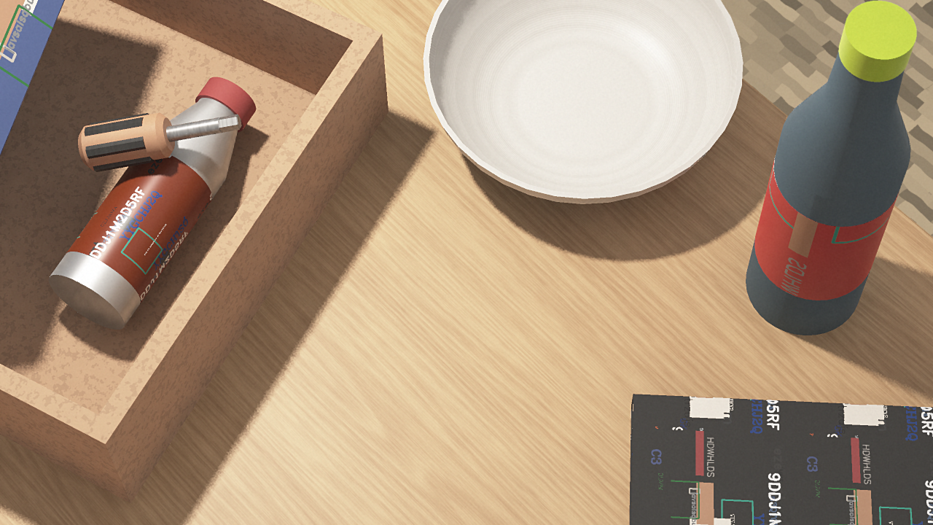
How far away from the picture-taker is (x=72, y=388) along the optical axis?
1.008 m

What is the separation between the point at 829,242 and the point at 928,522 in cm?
14.6

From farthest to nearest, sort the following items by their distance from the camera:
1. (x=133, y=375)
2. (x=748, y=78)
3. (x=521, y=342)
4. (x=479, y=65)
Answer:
(x=748, y=78) > (x=479, y=65) > (x=521, y=342) > (x=133, y=375)

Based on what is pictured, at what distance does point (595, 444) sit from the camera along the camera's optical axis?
3.262ft

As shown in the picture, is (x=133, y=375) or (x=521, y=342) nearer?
(x=133, y=375)

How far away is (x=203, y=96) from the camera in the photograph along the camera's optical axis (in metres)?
1.051

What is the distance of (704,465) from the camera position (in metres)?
0.972

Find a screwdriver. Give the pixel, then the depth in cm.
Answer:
(141, 138), 99.9 cm

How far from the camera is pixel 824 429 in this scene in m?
0.980

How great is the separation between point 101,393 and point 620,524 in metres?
0.271

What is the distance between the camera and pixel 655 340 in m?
1.021

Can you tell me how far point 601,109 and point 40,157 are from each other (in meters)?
0.306

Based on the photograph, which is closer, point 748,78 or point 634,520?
point 634,520

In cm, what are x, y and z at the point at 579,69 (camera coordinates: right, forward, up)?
(6.2, 109.6, 10.7)

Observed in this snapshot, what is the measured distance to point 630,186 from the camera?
3.426 ft

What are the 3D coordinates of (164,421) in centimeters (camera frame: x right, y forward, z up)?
(-14.9, 97.5, -7.8)

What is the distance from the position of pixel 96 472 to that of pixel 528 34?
0.343 meters

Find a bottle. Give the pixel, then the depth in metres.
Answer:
[149,215], 1.006 metres

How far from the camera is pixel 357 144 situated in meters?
1.064
